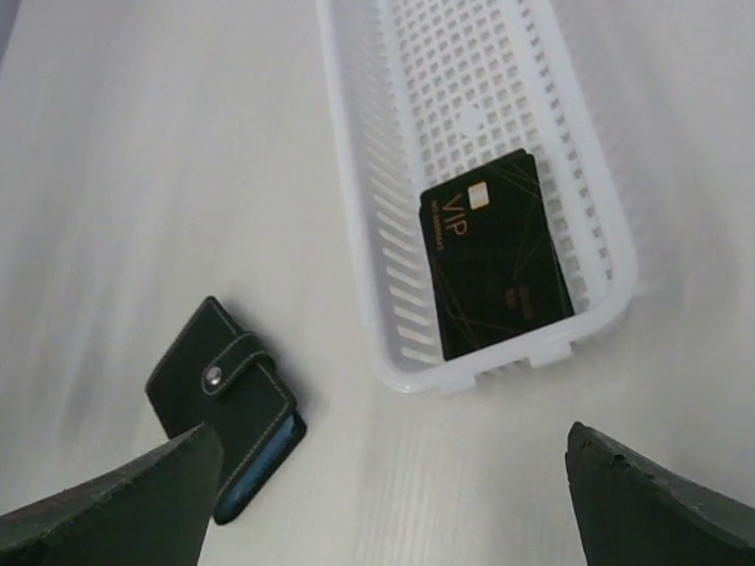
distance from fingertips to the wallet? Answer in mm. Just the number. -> 176
